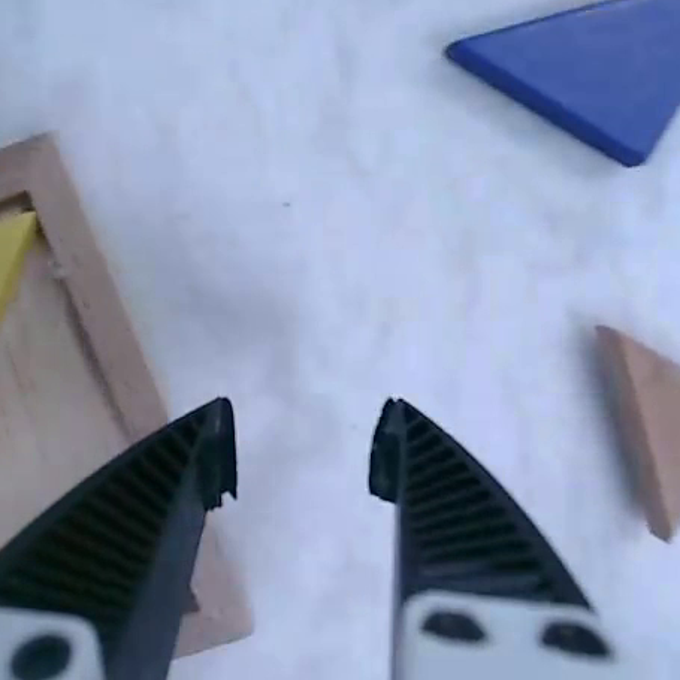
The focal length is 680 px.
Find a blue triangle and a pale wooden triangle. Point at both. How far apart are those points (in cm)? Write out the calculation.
Blue triangle: pixel (607, 70), depth: about 15.7 cm
Pale wooden triangle: pixel (674, 414), depth: about 15.7 cm
Gap across the image: about 8.1 cm
Depth gap = 15.7 - 15.7 = 0.0 cm
Total distance = sqrt(gap across the image^2 + depth gap^2) = sqrt(8.1^2 + 0.0^2) = 8.1 cm
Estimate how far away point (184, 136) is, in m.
0.16
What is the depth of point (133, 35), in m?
0.16
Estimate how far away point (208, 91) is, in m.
0.16
